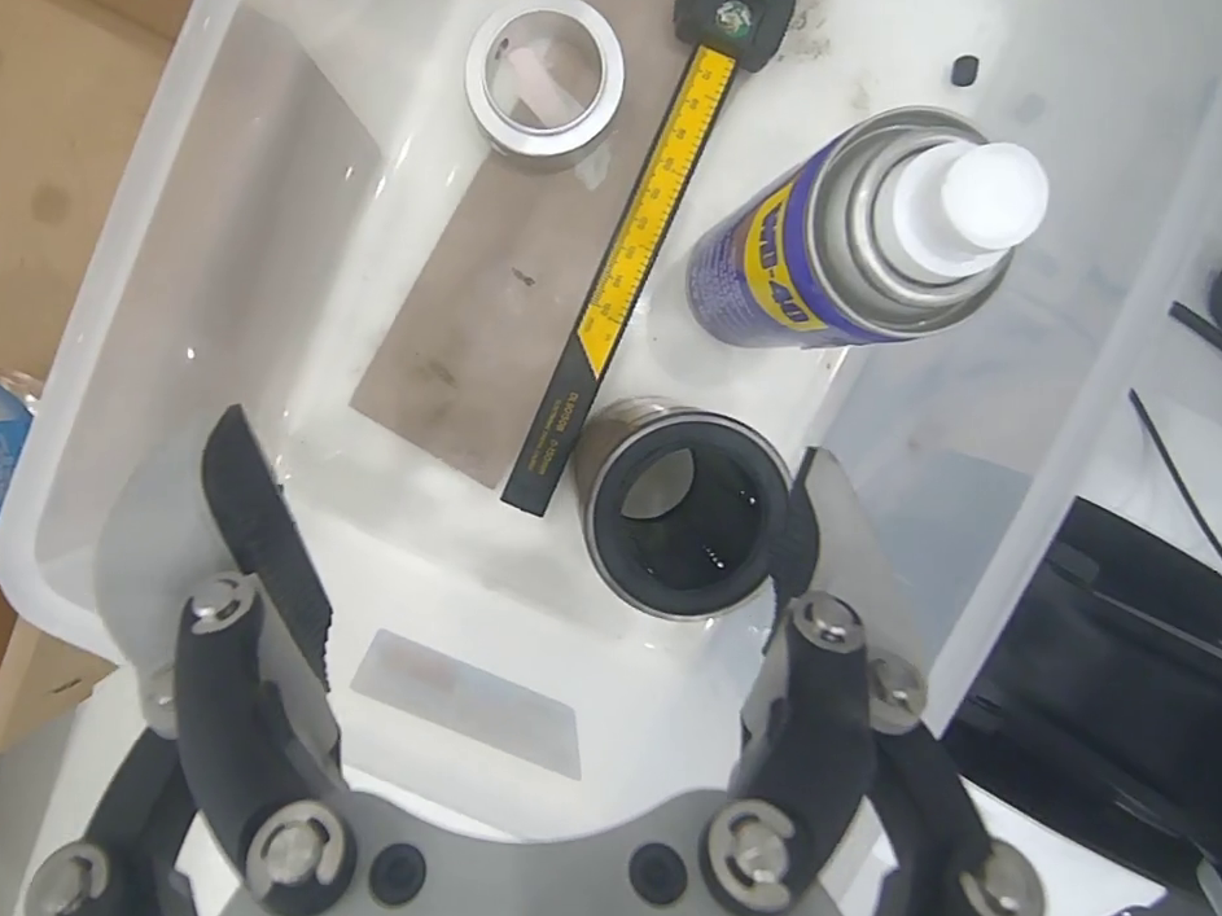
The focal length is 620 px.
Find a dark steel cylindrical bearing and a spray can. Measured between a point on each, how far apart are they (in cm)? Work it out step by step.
Dark steel cylindrical bearing: pixel (680, 491), depth ≈ 20.5 cm
Spray can: pixel (894, 235), depth ≈ 10.8 cm
Difference across the image ≈ 5.6 cm
Depth difference = 20.5 − 10.8 = 9.7 cm
Distance = √(difference across the image² + depth difference²) = √(5.6² + 9.7²) = 11.2 cm
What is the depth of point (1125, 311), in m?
0.119
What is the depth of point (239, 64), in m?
0.120
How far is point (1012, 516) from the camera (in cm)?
12.4
